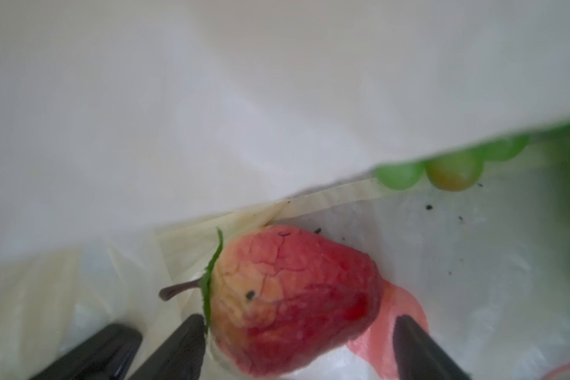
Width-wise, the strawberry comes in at 6.1 centimeters.
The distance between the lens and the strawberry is 8.5 centimeters.
